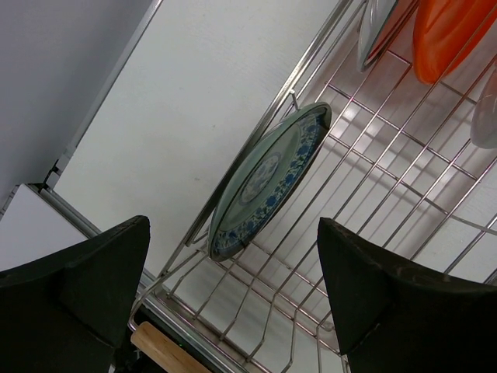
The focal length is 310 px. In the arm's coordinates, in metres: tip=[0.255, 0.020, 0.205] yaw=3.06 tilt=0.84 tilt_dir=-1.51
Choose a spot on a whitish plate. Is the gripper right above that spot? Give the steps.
Whitish plate: pixel (375, 26)
Going straight down, the gripper lands at: (262, 199)
Error right in the image ≈ 0.071 m
Error up in the image ≈ 0.100 m
Image right, in the arm's axes = (cos(yaw), sin(yaw)) = (cos(3.06), sin(3.06)) = (-0.997, 0.082)
Image up, in the arm's axes = (-sin(yaw), cos(yaw)) = (-0.082, -0.997)
Move = error right × image right + error up × image up = 0.071 × (-0.997, 0.082) + 0.100 × (-0.082, -0.997) = (-0.079, -0.094) m
New position = tip + move = (0.255, 0.020) + (-0.079, -0.094) = (0.176, -0.074) m
Distance to move = √((-0.079)² + (-0.094)²) = 0.123 m
Lined up (within 0.02 m)? 0.123 ≥ 0.02, so no
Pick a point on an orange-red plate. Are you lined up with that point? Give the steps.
Orange-red plate: pixel (446, 36)
Going straight down, the gripper lands at: (262, 199)
Error right in the image ≈ 0.136 m
Error up in the image ≈ 0.123 m
Image right, in the arm's axes = (cos(yaw), sin(yaw)) = (cos(3.06), sin(3.06)) = (-0.997, 0.082)
Image up, in the arm's axes = (-sin(yaw), cos(yaw)) = (-0.082, -0.997)
Move = error right × image right + error up × image up = 0.136 × (-0.997, 0.082) + 0.123 × (-0.082, -0.997) = (-0.146, -0.111) m
New position = tip + move = (0.255, 0.020) + (-0.146, -0.111) = (0.109, -0.091) m
Distance to move = √((-0.146)² + (-0.111)²) = 0.183 m
Lined up (within 0.02 m)? 0.183 ≥ 0.02, so no
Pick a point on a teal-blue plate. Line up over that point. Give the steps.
Teal-blue plate: pixel (263, 183)
Going straight down, the gripper lands at: (262, 199)
Error right in the image ≈ 0.004 m
Error up in the image ≈ 0.016 m
Image right, in the arm's axes = (cos(yaw), sin(yaw)) = (cos(3.06), sin(3.06)) = (-0.997, 0.082)
Image up, in the arm's axes = (-sin(yaw), cos(yaw)) = (-0.082, -0.997)
Move = error right × image right + error up × image up = 0.004 × (-0.997, 0.082) + 0.016 × (-0.082, -0.997) = (-0.005, -0.016) m
New position = tip + move = (0.255, 0.020) + (-0.005, -0.016) = (0.250, 0.004) m
Distance to move = √((-0.005)² + (-0.016)²) = 0.017 m
Already lined up (within 0.02 m)? 0.017 < 0.02, so yes
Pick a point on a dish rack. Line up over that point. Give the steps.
Dish rack: pixel (388, 155)
Going straight down, the gripper lands at: (262, 199)
Error right in the image ≈ 0.125 m
Error up in the image ≈ 0.043 m
Image right, in the arm's axes = (cos(yaw), sin(yaw)) = (cos(3.06), sin(3.06)) = (-0.997, 0.082)
Image up, in the arm's axes = (-sin(yaw), cos(yaw)) = (-0.082, -0.997)
Move = error right × image right + error up × image up = 0.125 × (-0.997, 0.082) + 0.043 × (-0.082, -0.997) = (-0.128, -0.033) m
New position = tip + move = (0.255, 0.020) + (-0.128, -0.033) = (0.127, -0.013) m
Distance to move = √((-0.128)² + (-0.033)²) = 0.132 m
Already lined up (within 0.02 m)? 0.132 ≥ 0.02, so no
